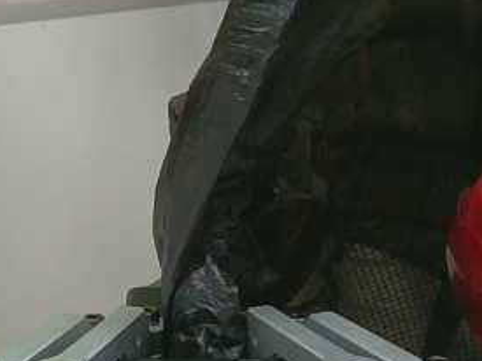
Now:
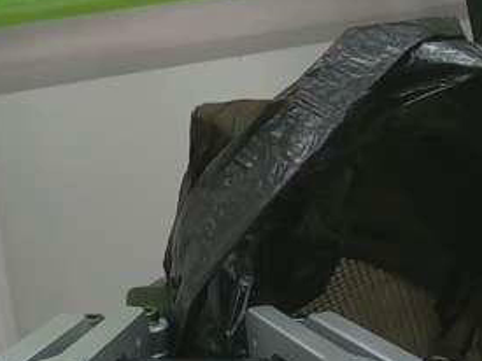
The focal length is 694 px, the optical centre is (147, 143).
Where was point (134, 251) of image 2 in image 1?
out of view
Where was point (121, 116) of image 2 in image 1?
out of view
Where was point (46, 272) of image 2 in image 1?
out of view
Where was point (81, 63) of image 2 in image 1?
out of view
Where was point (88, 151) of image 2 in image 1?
out of view
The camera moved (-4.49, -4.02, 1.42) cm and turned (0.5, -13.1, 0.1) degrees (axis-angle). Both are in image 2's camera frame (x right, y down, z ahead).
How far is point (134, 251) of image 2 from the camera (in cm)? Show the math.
Same point in image 1: out of view, so can't triangulate
Depth ≈ 88.1 cm
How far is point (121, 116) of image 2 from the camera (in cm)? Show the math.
Same point in image 1: out of view, so can't triangulate
Depth ≈ 89.0 cm
